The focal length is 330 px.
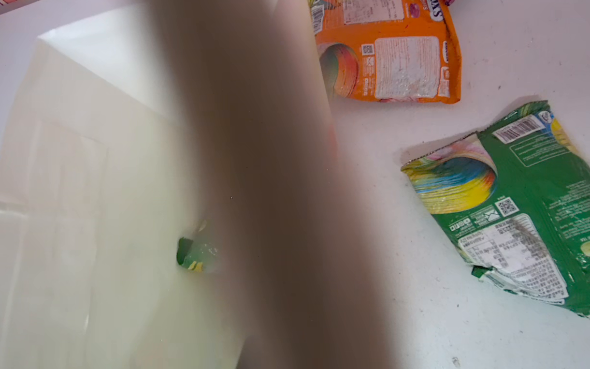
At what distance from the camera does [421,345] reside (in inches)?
12.51

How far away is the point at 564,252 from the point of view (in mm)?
277

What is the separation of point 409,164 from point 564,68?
160mm

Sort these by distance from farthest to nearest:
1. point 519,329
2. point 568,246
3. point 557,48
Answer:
1. point 557,48
2. point 519,329
3. point 568,246

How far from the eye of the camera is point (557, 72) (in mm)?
327

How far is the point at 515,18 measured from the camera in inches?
13.45

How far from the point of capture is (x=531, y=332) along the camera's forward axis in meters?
0.302

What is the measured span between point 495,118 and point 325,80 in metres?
0.164

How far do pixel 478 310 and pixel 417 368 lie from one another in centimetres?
7.2

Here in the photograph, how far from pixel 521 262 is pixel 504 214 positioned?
36 mm

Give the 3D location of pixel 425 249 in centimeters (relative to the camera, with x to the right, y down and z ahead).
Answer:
(12.1, 5.7, 32.9)

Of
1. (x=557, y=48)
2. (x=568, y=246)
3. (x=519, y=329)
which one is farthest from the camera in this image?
(x=557, y=48)

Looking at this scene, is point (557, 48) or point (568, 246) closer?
point (568, 246)

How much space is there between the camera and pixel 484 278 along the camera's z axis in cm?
30.2

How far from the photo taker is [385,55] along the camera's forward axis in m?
0.330

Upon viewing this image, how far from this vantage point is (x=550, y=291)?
27.4 centimetres

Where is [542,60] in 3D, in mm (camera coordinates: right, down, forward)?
(231, -111, 331)

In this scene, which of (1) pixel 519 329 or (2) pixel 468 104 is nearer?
(1) pixel 519 329

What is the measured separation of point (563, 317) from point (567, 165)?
11.7 centimetres

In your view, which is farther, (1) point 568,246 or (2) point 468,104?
(2) point 468,104

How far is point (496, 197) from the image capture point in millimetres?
290

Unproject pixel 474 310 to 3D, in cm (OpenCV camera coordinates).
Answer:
(15.5, 10.3, 31.3)

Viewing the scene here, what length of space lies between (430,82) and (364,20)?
89 mm
